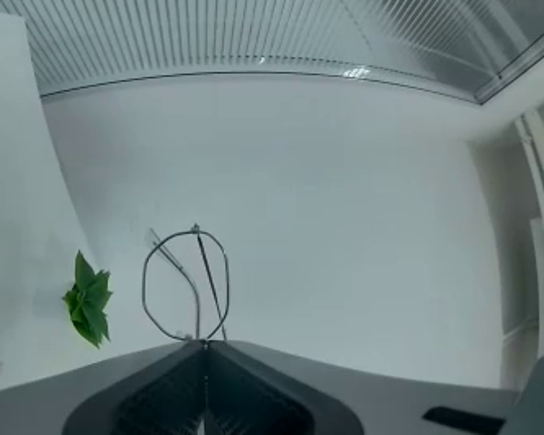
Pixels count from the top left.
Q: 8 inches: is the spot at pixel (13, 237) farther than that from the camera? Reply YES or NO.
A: YES
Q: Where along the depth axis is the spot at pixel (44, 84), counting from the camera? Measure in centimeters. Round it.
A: It's about 48 centimeters away.
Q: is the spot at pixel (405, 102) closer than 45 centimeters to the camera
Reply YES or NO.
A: NO
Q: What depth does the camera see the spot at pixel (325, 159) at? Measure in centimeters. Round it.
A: The camera is 74 centimeters from the spot at pixel (325, 159).
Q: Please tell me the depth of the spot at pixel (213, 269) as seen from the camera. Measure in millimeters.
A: It's roughly 705 millimeters from the lens.
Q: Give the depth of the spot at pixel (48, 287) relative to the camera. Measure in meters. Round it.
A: Around 0.34 meters.
